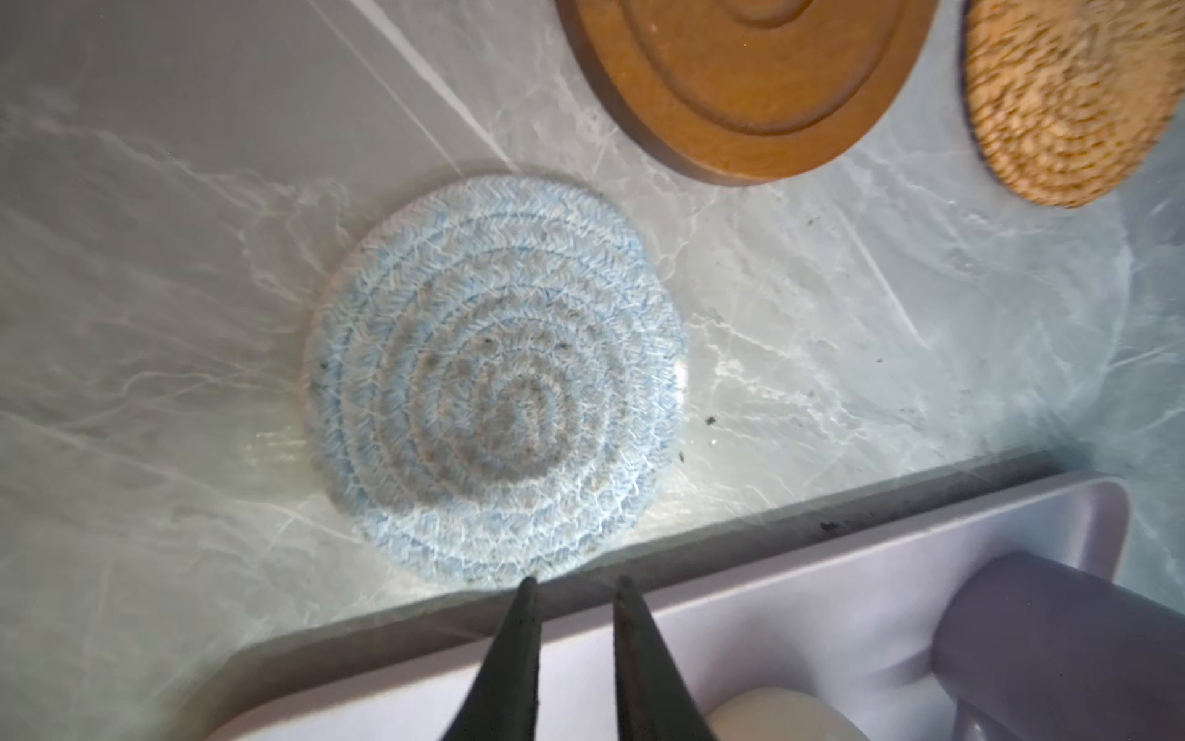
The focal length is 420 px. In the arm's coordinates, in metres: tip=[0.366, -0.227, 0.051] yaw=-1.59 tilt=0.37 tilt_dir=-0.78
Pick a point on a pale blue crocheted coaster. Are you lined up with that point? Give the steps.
Pale blue crocheted coaster: pixel (494, 379)
Going straight down, the gripper lands at: (546, 522)
Gap right in the image ≈ -0.014 m
Gap up in the image ≈ 0.043 m
Image right, in the arm's axes = (cos(yaw), sin(yaw)) = (cos(-1.59), sin(-1.59)) = (-0.019, -1.000)
Image up, in the arm's axes = (-sin(yaw), cos(yaw)) = (1.000, -0.019)
Move = gap right × image right + gap up × image up = -0.014 × (-0.019, -1.000) + 0.043 × (1.000, -0.019) = (0.043, 0.013) m
Target = tip + move = (0.366, -0.227) + (0.043, 0.013) = (0.409, -0.214) m
Distance to move = √(0.043² + 0.013²) = 0.045 m
Lined up (within 0.02 m)? 0.045 ≥ 0.02, so no
